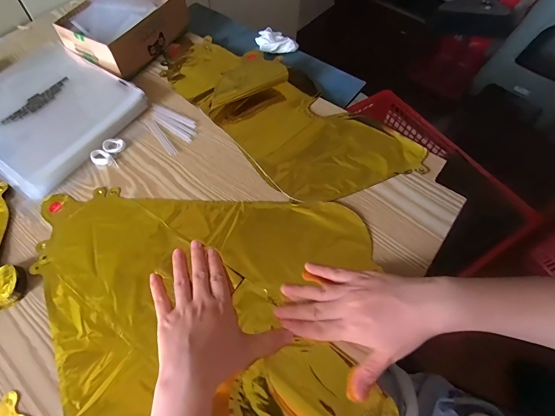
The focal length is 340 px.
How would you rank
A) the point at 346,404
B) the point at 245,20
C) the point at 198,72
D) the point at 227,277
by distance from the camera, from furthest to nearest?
1. the point at 245,20
2. the point at 198,72
3. the point at 227,277
4. the point at 346,404

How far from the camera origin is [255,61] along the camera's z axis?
1.821 feet

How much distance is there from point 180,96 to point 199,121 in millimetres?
66

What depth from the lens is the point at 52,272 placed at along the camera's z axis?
1.246 ft

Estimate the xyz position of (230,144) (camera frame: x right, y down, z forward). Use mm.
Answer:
(-69, -92, 479)

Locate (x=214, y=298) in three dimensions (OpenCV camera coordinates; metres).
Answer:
(-0.067, 0.094, 0.355)

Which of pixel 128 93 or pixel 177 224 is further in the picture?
pixel 128 93

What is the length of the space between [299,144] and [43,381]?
0.40 meters

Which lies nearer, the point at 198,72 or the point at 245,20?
the point at 198,72

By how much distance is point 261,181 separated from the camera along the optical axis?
452mm

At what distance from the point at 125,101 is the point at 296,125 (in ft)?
0.86

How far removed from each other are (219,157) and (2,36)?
0.53 metres

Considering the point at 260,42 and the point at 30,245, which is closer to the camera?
the point at 30,245

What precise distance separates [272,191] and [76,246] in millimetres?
252

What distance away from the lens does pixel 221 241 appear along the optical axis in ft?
1.34

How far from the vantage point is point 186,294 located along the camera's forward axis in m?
0.36

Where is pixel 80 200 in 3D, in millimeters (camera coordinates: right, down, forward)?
(-259, -10, 423)

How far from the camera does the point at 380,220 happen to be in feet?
1.43

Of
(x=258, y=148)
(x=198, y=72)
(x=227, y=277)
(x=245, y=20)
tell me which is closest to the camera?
(x=227, y=277)

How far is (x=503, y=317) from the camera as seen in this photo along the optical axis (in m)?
0.34

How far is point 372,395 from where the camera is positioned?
33.9cm

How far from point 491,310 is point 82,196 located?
0.47 metres

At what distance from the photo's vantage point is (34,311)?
0.36m
